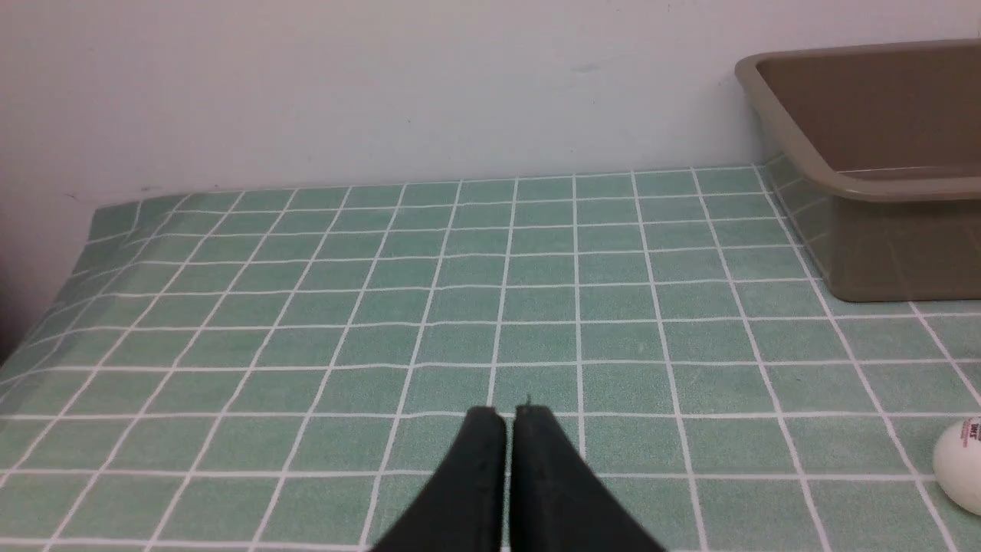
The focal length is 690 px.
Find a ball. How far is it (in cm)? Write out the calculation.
Location: (959, 443)
Edge pixels: (957, 423), (957, 503)
Apparent size = 503 - 423 = 80 px
Real size ~ 3.2 cm
Depth = focal length * real size / apparent size = 690 * 3.2 / 80 = 27.6 cm
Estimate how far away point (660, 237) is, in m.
0.487
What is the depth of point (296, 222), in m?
0.550
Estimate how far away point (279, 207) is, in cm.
57.5
